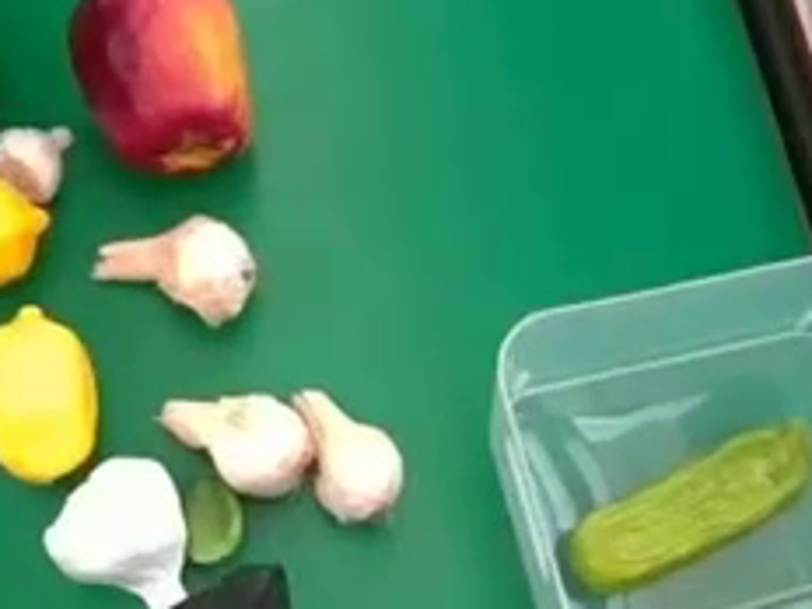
Input: Judging by true size rather than image size, which is smaller: the red apple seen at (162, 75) or the garlic bulb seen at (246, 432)? Return JSON.
Output: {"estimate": "garlic bulb"}
Input: Moving the red apple toward the cucumber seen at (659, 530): is that a move to the left or to the right in this view? Return JSON.
Output: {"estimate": "right"}
Input: is the garlic bulb left or right of the cucumber in this picture? Return JSON.
Output: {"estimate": "left"}
Input: Say whether the cucumber appears up or down from the garlic bulb in the image. Return JSON.
Output: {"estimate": "down"}
Input: In image coordinates, must the cucumber move up or down to reach the red apple? Return JSON.
Output: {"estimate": "up"}
